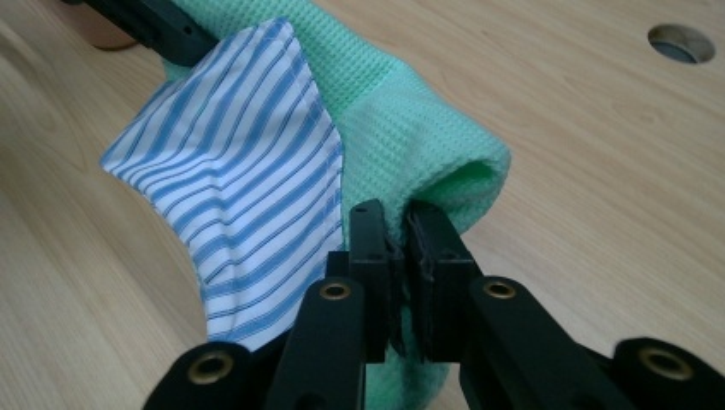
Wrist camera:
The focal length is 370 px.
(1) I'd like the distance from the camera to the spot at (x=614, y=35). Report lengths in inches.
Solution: I'd estimate 11.9 inches.
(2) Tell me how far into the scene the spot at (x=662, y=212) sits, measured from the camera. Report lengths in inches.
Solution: It's 8.7 inches away.
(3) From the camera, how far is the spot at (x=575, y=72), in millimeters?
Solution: Somewhere near 282 millimeters.
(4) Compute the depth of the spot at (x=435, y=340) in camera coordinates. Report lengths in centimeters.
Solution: About 7.6 centimeters.
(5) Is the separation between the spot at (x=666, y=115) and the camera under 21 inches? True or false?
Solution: true
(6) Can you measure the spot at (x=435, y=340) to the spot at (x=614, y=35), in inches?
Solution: About 13.5 inches apart.
